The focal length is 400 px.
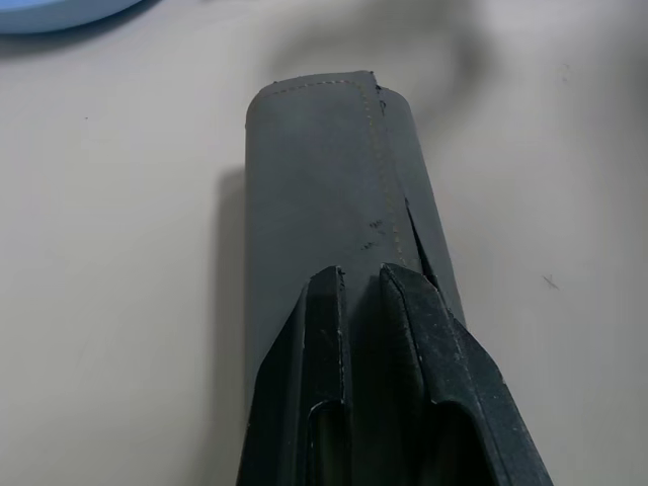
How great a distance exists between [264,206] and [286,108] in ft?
0.130

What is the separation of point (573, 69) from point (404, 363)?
20.0cm

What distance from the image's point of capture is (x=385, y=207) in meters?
0.110

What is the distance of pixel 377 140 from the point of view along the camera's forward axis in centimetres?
12.3

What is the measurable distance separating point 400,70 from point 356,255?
13.9 centimetres

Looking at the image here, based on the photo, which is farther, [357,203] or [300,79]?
[300,79]

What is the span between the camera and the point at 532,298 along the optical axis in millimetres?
136

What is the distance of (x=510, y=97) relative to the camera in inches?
7.37

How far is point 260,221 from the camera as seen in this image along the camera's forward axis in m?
0.114

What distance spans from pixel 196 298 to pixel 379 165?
0.083 m

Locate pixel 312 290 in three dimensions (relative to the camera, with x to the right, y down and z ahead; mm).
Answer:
(-2, 10, 83)

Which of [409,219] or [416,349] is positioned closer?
[416,349]

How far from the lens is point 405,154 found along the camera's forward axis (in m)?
0.126

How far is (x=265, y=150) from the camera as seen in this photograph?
127mm

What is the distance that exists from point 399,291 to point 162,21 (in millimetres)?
249

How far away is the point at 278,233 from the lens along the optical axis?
111 millimetres

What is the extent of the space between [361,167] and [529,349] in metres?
0.079

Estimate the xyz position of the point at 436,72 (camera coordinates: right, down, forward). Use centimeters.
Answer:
(5.7, -8.6, 20.0)

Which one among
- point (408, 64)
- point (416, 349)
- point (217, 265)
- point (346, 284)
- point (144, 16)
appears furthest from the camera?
point (144, 16)

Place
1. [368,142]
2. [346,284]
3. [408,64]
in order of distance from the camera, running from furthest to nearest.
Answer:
[408,64]
[368,142]
[346,284]

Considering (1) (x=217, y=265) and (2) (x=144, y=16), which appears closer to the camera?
(1) (x=217, y=265)

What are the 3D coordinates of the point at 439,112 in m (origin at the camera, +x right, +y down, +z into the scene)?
(0.054, -0.061, 0.185)

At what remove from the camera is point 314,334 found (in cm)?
6.8
